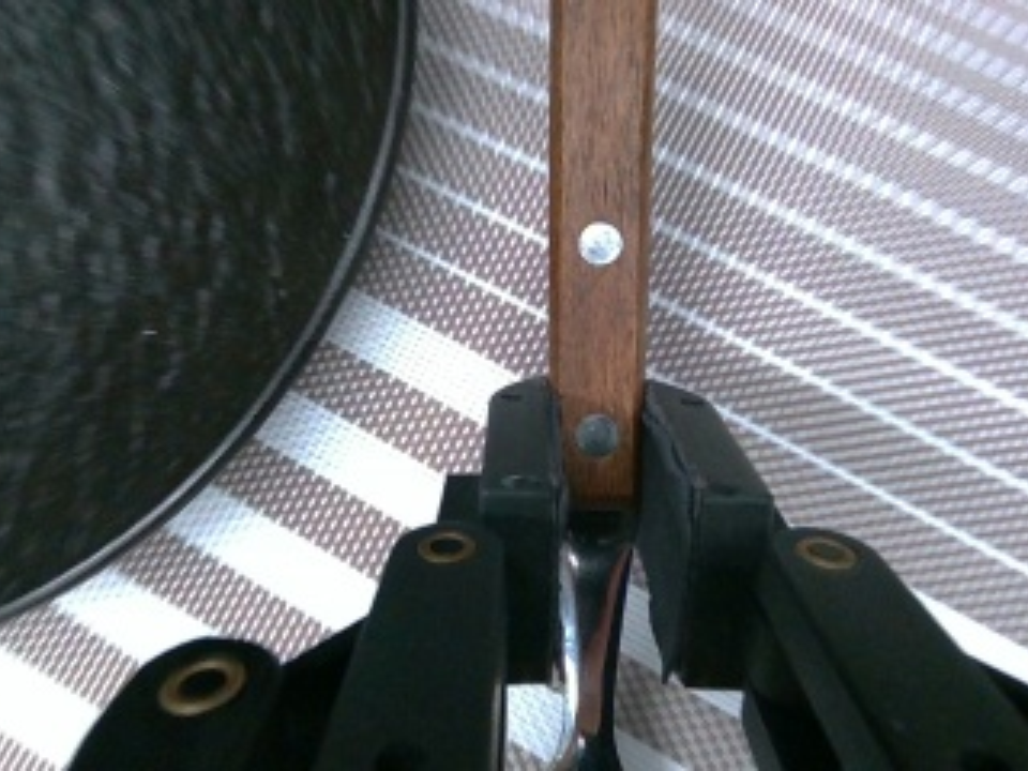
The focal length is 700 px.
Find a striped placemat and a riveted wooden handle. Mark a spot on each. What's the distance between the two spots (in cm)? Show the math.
Striped placemat: at (888, 290), depth ≈ 13.0 cm
Riveted wooden handle: at (602, 194), depth ≈ 8.4 cm
Difference in the image plane ≈ 5.9 cm
Depth difference = 13.0 − 8.4 = 4.6 cm
Straight-line distance = √(difference in the image plane² + depth difference²) = √(5.9² + 4.6²) = 7.5 cm
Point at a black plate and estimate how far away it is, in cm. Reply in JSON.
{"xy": [88, 290], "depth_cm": 12.9}
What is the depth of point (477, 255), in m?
0.136
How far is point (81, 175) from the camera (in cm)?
13.4
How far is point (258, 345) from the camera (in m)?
0.115
